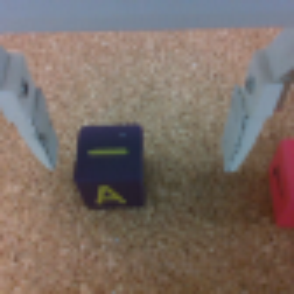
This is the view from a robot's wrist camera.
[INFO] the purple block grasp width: 3 cm
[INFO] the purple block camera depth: 18 cm
